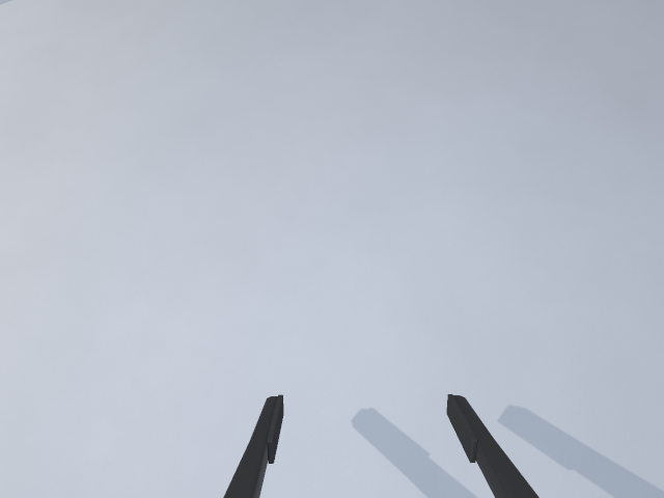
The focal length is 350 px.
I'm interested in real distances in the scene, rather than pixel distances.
(1) how far away is point (442, 148) from point (76, 143)
Roughly is fine.
Solution: approximately 8 inches
(2) Which sits in front relative to the camera, point (351, 375) or point (442, 148)?
Solution: point (351, 375)
(3) how far apart point (508, 298) and point (618, 139)
Roughly is fine.
Solution: approximately 4 inches
(4) Please report the distance between the lens and point (494, 117). Roughly is fine.
Solution: approximately 7 inches
(5) depth of point (508, 298)
Roughly is fine.
Solution: approximately 6 inches
